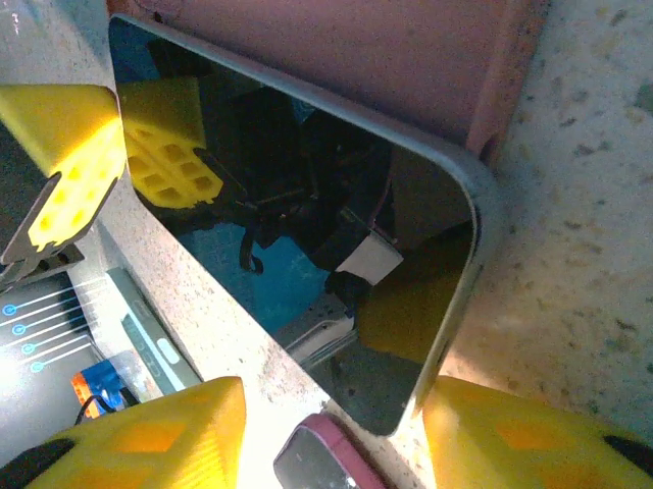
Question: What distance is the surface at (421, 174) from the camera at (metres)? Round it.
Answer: 0.07 m

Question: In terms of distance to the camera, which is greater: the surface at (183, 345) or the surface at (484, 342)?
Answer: the surface at (183, 345)

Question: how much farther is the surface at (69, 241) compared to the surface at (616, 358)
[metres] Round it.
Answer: 0.11 m

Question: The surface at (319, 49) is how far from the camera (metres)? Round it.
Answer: 0.09 m

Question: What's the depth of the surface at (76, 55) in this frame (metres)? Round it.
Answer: 0.23 m

